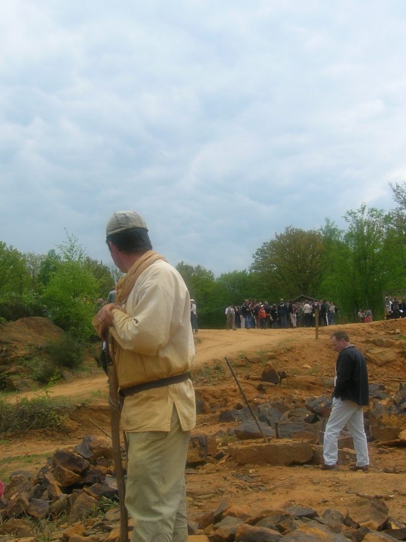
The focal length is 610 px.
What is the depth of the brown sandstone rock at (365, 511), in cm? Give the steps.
Edge pixels: (346, 513), (389, 513)
Real span ≈ 31.6 cm
Span in the image = 389 − 346 = 43 px
Distance = focal length × real span / span in the image = 610 × 31.6 / 43 = 448.3 cm
